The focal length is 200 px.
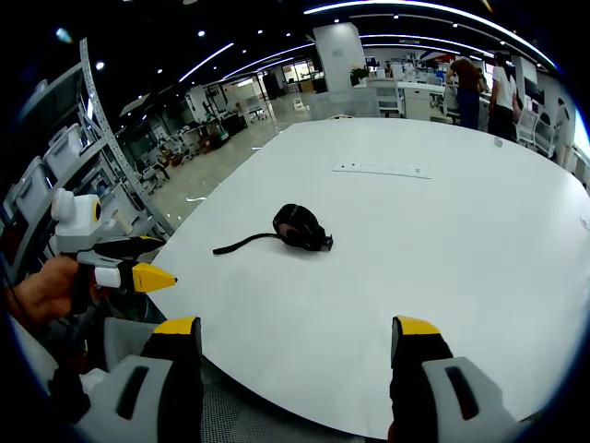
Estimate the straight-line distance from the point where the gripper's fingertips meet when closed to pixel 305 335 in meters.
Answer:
0.17

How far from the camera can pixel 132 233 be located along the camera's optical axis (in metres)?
0.81

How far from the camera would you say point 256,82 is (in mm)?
4897

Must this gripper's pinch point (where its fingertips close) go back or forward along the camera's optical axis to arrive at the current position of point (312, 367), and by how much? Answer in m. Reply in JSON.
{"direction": "forward", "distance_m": 0.100}

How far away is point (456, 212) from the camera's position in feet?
1.09

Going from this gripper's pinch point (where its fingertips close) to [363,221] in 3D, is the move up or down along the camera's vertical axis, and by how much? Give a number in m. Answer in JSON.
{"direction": "up", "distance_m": 0.076}

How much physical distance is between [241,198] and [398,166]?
0.50 meters

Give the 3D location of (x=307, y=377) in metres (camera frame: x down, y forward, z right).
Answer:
(0.210, 0.216, 0.013)

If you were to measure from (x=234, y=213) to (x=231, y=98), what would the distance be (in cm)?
600.4

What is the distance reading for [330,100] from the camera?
101.4cm

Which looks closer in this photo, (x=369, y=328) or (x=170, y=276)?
(x=170, y=276)

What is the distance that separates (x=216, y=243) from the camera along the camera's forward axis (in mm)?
476

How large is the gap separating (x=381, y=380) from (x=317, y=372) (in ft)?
0.30

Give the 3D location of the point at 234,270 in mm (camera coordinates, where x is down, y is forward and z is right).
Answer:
(91, 393, -136)

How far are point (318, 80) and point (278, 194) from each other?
5.78m

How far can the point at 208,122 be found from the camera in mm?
4164

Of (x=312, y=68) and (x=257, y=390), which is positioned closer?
(x=257, y=390)

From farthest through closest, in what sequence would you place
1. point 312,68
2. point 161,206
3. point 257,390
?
point 312,68, point 161,206, point 257,390

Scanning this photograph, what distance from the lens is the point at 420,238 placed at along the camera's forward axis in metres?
0.32

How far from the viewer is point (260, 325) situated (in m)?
0.29

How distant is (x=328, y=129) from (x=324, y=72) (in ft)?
16.02

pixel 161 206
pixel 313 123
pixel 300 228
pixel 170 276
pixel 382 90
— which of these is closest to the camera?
pixel 170 276

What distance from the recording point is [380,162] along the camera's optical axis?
21.25 inches

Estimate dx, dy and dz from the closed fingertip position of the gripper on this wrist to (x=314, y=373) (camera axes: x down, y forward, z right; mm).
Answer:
(142, 93, 19)

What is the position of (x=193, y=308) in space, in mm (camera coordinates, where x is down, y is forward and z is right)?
(171, 346, -223)

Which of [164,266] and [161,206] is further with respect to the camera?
[161,206]

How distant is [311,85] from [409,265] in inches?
249.64
